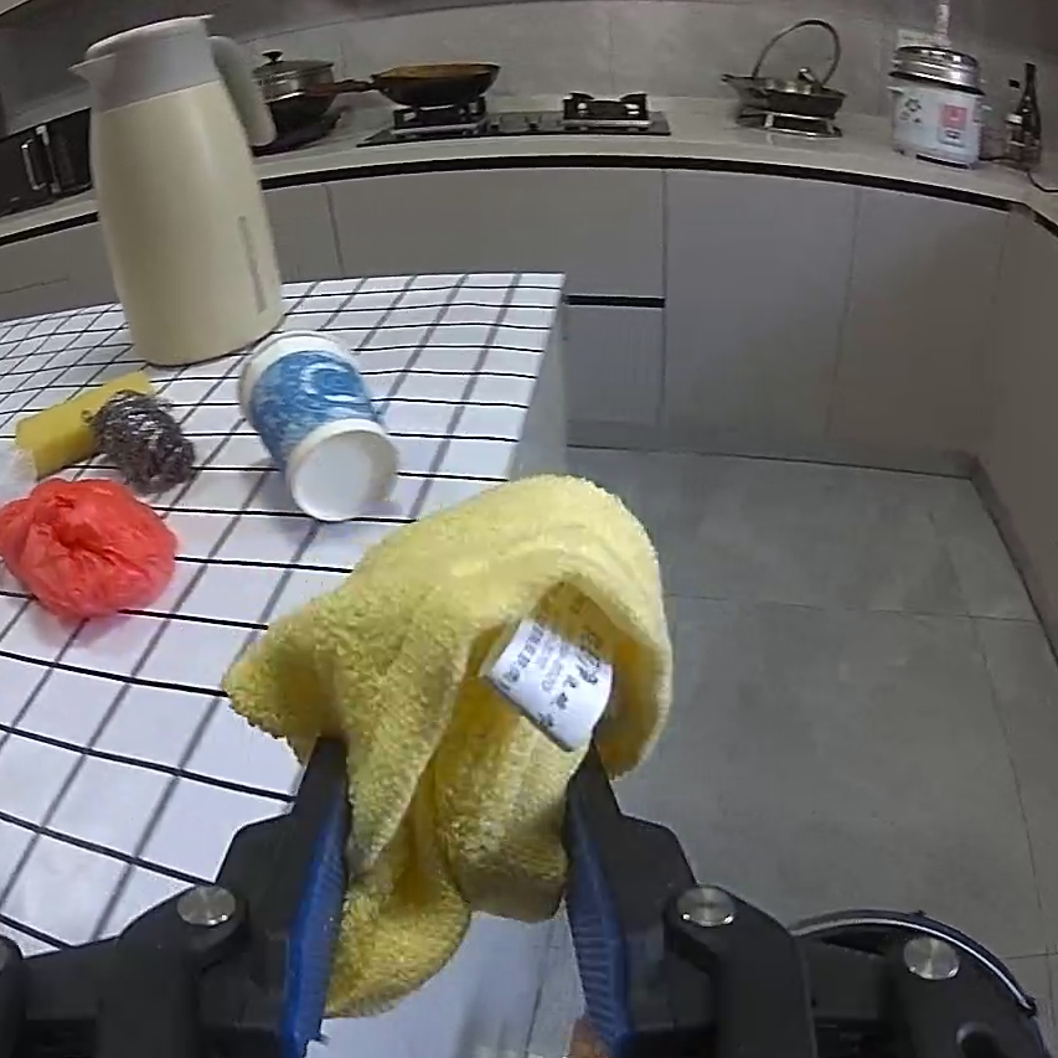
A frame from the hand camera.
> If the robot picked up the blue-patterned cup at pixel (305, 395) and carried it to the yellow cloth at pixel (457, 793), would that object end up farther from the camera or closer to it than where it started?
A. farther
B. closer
B. closer
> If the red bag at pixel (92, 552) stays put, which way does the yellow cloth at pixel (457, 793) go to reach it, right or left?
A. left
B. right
A. left
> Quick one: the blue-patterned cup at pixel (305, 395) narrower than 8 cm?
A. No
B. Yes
B. Yes
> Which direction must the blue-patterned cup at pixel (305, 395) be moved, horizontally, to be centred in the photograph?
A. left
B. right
B. right
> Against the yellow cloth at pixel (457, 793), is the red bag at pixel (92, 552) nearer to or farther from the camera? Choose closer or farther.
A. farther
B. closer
A. farther
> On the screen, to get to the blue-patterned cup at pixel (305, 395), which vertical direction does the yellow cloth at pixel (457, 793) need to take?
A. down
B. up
B. up
